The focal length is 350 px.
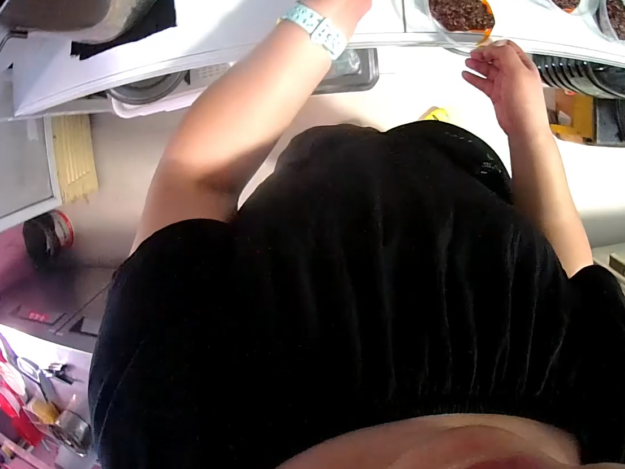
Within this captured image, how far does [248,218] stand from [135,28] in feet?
1.076

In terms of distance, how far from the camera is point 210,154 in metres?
0.292

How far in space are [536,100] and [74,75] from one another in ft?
2.119

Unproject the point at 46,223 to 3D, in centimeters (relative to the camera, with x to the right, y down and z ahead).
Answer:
(-141.7, -1.3, 144.7)

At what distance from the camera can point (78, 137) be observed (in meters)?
1.274

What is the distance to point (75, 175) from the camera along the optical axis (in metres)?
1.273

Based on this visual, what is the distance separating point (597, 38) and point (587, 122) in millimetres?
758

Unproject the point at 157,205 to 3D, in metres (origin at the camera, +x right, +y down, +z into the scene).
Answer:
(-0.136, -0.022, 0.281)

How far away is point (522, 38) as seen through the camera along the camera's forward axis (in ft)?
1.105

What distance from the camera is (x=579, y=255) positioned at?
0.320 meters

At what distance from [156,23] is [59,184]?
1192 mm

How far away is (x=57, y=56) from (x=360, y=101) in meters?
1.176

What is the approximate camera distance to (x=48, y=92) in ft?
1.419

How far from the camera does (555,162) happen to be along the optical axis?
306 millimetres

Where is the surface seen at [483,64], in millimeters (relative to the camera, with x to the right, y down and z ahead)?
(205, -204, 347)

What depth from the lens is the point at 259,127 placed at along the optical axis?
302mm

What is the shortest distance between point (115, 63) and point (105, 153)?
4.185ft

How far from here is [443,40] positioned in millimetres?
353
